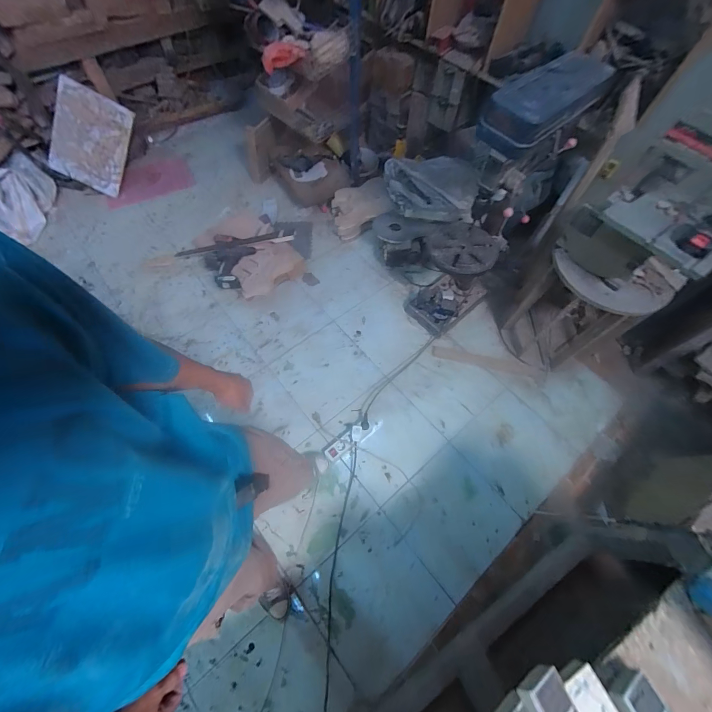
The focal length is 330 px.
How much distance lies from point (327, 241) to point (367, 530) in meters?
1.496

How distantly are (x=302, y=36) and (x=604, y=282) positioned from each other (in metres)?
1.578

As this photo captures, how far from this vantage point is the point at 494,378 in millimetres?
1484

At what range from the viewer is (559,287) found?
1532 mm

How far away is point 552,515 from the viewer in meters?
1.233

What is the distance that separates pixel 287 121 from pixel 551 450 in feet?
6.807

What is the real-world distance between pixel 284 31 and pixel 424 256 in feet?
3.757

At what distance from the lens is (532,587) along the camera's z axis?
1.001 metres

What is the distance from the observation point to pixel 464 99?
170.7 centimetres

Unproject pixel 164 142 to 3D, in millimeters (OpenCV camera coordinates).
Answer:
(-1296, -1446, 2197)

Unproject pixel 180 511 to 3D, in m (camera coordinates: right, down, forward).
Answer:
(-0.155, 0.137, 0.286)

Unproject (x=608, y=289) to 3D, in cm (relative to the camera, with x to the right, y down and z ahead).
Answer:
(88.3, -23.1, 113.4)

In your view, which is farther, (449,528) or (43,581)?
(449,528)

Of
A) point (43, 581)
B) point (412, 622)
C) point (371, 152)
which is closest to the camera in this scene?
point (43, 581)

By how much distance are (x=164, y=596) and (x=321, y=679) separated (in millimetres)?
1071

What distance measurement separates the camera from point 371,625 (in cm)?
106.7

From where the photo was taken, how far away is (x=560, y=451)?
138.7 centimetres

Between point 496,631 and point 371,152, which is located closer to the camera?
point 496,631

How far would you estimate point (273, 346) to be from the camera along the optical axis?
1.550 meters

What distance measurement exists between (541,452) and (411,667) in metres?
0.911

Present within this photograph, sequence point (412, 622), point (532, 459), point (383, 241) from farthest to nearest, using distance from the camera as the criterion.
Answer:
point (383, 241) → point (532, 459) → point (412, 622)

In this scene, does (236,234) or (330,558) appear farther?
(236,234)

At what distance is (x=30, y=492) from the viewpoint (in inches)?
6.26
